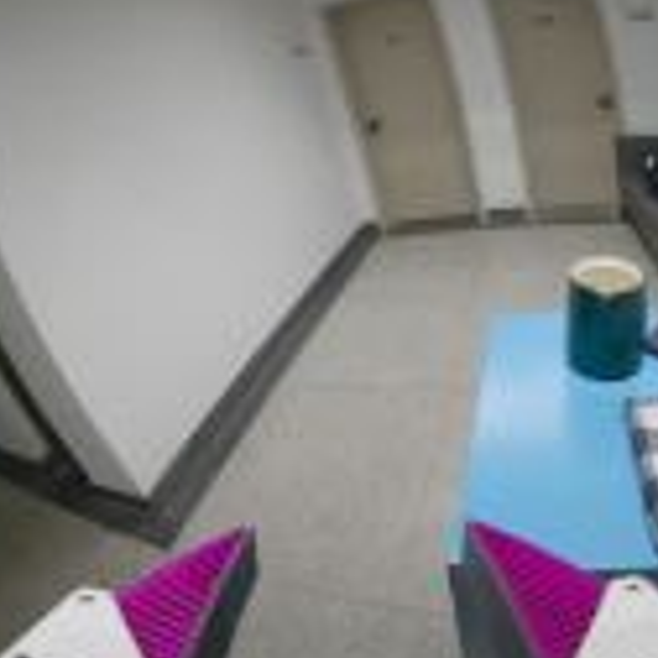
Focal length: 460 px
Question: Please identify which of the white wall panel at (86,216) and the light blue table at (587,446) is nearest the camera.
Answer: The light blue table

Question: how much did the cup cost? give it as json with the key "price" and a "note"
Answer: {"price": null, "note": "can't tell the price from a photo"}

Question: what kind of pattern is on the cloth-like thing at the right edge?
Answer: a dark and white check

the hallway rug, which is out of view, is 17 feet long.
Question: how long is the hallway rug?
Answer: 17 feet

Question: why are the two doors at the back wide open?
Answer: they aren't open, both doors at the back look closed.

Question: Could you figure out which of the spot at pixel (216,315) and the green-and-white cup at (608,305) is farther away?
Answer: The spot at pixel (216,315)

